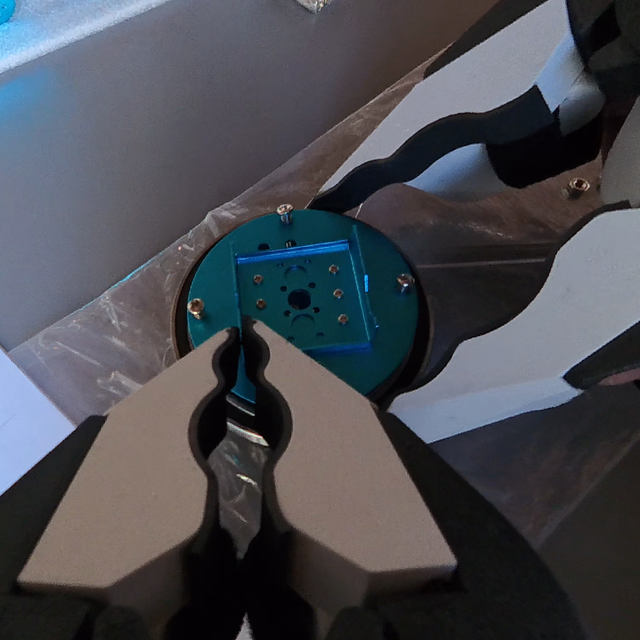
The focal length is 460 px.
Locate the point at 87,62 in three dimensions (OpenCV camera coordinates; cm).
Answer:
(-12.7, -13.6, 24.6)

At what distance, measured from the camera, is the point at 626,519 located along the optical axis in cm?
16.1

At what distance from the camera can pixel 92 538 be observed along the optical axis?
0.203ft

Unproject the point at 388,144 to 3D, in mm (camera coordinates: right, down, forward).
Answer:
(20, -57, 168)

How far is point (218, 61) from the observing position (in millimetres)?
250

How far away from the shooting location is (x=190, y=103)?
0.236 meters

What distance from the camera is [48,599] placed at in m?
0.053

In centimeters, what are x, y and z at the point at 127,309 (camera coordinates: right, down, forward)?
(-8.1, -0.4, 18.2)

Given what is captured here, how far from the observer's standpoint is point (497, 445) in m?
0.169

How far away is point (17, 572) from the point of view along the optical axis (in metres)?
0.055

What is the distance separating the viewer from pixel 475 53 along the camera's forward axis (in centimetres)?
15.7

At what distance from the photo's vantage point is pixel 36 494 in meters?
0.068

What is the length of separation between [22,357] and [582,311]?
18.7 centimetres
